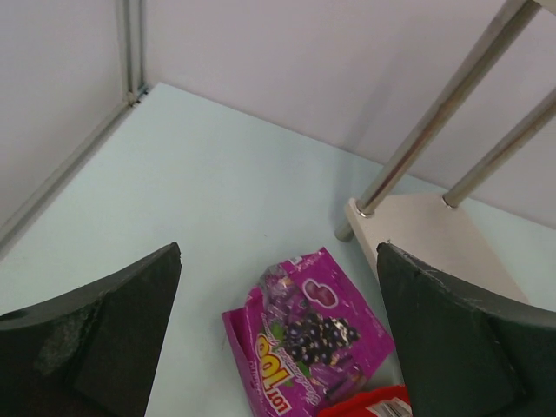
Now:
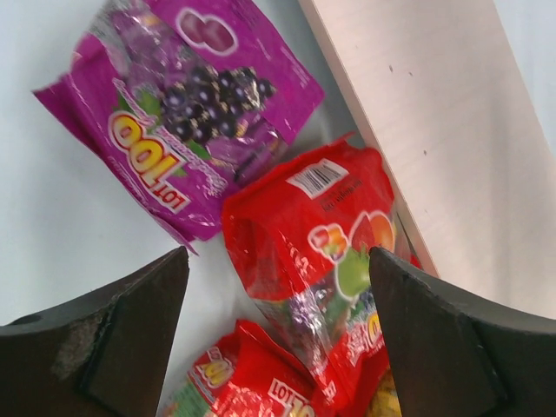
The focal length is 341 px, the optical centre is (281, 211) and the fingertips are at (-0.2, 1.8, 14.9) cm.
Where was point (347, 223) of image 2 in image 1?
out of view
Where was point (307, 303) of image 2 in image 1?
out of view
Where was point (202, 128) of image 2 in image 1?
[309, 353]
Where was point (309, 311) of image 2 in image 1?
out of view
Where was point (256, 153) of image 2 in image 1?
[343, 380]
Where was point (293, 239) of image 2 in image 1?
out of view
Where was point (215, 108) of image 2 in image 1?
[318, 341]
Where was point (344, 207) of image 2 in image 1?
out of view
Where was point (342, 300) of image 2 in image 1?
out of view
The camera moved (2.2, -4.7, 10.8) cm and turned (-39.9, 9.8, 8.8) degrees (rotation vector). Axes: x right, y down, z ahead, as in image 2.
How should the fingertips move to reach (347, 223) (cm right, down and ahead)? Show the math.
Match in image 1: out of view, so can't triangulate
Estimated depth ≈ 22.8 cm
Right of the camera = (x − centre x) × depth ÷ focal length = (347 − 281) × 22.8 ÷ 341 = 4.4 cm
Down from the camera = (y − centre y) × depth ÷ focal length = (223 − 211) × 22.8 ÷ 341 = 0.8 cm
From the fingertips = (right, down, depth) − fingertips = (4.4, 0.8, 22.8) − (-0.2, 1.8, 14.9) = (4.6, -1.0, 7.9) cm
Between the fingers? no
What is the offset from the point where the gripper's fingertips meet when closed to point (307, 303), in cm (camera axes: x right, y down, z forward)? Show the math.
Match in image 1: out of view, so can't triangulate
Estimated depth ≈ 20.7 cm
Right of the camera = (x − centre x) × depth ÷ focal length = (307 − 281) × 20.7 ÷ 341 = 1.6 cm
Down from the camera = (y − centre y) × depth ÷ focal length = (303 − 211) × 20.7 ÷ 341 = 5.6 cm
From the fingertips = (right, down, depth) − fingertips = (1.6, 5.6, 20.7) − (-0.2, 1.8, 14.9) = (1.8, 3.8, 5.8) cm
Between the fingers? no
